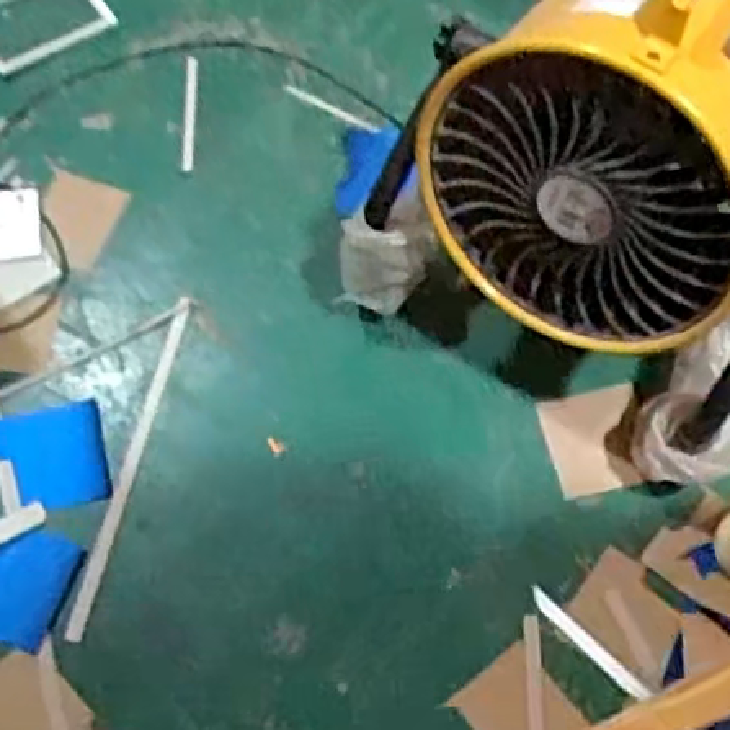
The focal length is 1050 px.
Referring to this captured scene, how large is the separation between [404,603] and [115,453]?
1.172ft

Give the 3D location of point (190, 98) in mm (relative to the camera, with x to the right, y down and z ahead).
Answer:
(-216, -330, 1314)

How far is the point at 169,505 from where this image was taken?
1133 millimetres

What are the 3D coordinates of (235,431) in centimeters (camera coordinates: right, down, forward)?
(-14.0, 7.3, 114.6)

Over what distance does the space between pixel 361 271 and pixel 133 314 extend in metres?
0.288

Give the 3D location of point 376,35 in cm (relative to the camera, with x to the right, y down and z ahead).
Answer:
(1.6, -43.4, 138.2)

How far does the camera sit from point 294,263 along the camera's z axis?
1.230 m

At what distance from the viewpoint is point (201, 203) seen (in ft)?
4.143

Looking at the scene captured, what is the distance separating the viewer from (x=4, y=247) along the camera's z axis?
4.054 feet

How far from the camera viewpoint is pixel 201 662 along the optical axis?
3.509 ft

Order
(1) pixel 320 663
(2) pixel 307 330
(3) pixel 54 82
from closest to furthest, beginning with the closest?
(1) pixel 320 663
(2) pixel 307 330
(3) pixel 54 82

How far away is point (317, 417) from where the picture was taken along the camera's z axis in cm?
114.4

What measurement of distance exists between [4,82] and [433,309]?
0.632 m

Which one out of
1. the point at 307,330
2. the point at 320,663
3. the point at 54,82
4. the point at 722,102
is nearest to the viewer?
the point at 722,102

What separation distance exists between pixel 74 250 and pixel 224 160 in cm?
20.7

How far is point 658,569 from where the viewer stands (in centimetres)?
109.1

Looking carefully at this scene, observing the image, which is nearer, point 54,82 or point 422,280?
point 422,280

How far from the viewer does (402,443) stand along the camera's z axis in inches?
44.75

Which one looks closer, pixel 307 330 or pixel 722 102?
pixel 722 102

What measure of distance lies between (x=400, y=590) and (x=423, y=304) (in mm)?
315

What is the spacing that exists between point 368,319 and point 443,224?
176 millimetres

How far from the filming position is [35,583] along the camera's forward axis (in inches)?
43.68

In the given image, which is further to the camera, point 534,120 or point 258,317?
point 258,317
